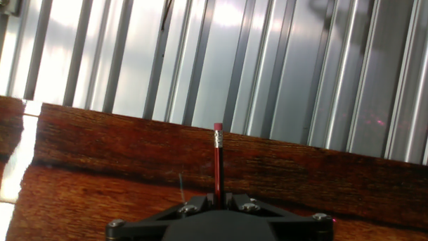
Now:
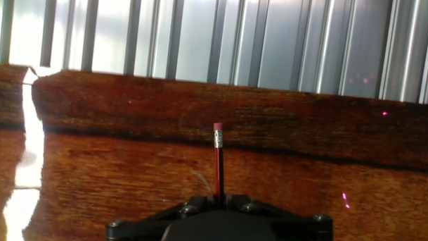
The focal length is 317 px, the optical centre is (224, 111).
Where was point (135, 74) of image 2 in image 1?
[153, 119]
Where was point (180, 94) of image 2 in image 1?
[194, 141]
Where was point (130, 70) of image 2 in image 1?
[149, 114]
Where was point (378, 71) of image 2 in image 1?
[385, 132]
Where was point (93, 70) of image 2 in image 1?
[114, 112]
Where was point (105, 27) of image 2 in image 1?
[129, 73]
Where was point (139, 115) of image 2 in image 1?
[154, 159]
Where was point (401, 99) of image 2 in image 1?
[406, 160]
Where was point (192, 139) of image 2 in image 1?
[203, 185]
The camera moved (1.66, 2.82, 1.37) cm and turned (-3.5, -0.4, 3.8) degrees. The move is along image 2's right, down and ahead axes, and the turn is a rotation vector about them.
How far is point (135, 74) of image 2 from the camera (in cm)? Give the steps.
In image 1: (153, 119)
Lens distortion: small
With the camera's turn undone = (153, 119) rotated by (3.5, 0.4, -3.8) degrees = (155, 104)
Disparity in y = 104 − 74 = 30 px
Pixels from centre = 104 − 111 = -7 px
Depth = (focal length × move down − pixels from centre × move ahead) ÷ disparity = (317 × 2.82 − (-7) × 1.37) ÷ 30 = (893.94 − (-9.59)) ÷ 30 = 903.53 ÷ 30 = 30.1 cm
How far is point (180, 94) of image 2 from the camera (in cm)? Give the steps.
In image 1: (194, 141)
Lens distortion: small
With the camera's turn undone = (194, 141) rotated by (3.5, 0.4, -3.8) degrees = (198, 123)
Disparity in y = 123 − 94 = 29 px
Pixels from centre = 123 − 111 = 12 px
Depth = (focal length × move down − pixels from centre × move ahead) ÷ disparity = (317 × 2.82 − 12 × 1.37) ÷ 29 = (893.94 − 16.44) ÷ 29 = 877.5 ÷ 29 = 30.3 cm
